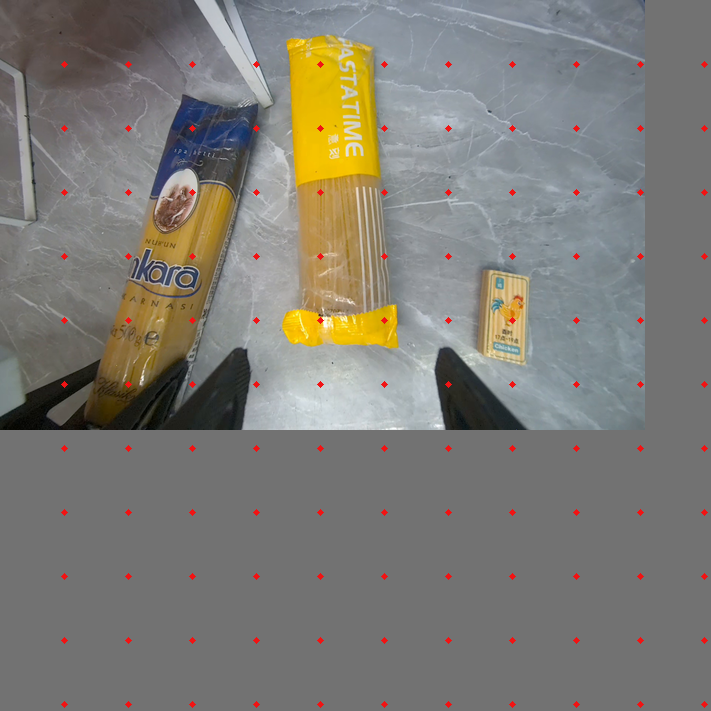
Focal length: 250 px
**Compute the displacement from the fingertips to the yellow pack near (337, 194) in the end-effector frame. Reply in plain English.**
To get to the yellow pack near (337, 194): 0.005 meters left, 0.010 meters up and 0.129 meters forward.

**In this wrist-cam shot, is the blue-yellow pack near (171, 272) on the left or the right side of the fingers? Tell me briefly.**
Left, I think.

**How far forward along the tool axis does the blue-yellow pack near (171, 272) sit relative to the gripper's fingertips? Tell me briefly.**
Around 0.105 meters forward.

